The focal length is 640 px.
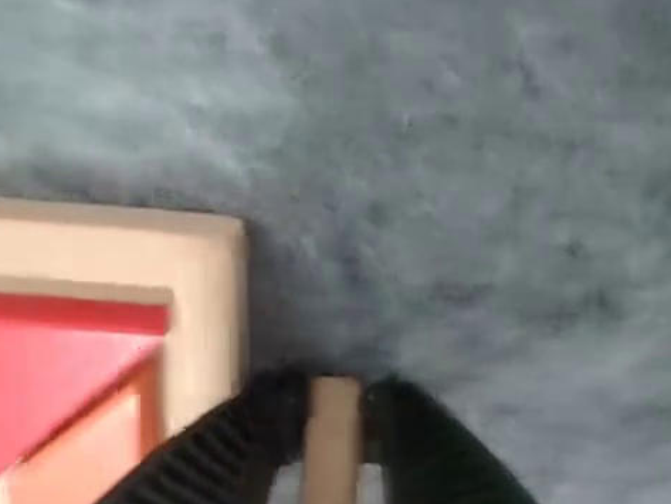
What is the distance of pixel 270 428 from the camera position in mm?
107

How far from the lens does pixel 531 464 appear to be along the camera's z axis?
0.12 meters

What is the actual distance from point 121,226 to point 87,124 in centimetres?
1.7

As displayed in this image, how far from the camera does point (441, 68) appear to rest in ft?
0.31

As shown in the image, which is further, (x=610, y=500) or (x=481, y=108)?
(x=610, y=500)

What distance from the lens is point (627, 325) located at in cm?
11.0

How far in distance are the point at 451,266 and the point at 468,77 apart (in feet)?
0.10

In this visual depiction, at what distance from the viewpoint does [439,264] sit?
0.11 m

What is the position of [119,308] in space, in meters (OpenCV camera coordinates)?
(-0.035, 0.009, 0.105)

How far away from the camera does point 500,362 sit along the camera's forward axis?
11.5cm

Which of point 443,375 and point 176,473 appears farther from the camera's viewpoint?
point 443,375

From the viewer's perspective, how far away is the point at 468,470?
96 mm

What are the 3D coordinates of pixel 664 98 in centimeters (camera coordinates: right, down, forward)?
(4.9, -2.3, 9.5)

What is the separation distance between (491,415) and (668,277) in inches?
1.58

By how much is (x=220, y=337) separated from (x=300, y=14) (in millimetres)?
52

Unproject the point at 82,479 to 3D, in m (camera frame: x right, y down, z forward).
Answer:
(-0.045, 0.041, 0.116)

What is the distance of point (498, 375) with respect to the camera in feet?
0.38

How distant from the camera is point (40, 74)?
0.327ft

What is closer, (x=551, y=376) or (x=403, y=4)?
(x=403, y=4)

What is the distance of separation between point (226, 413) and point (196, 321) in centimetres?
1.7
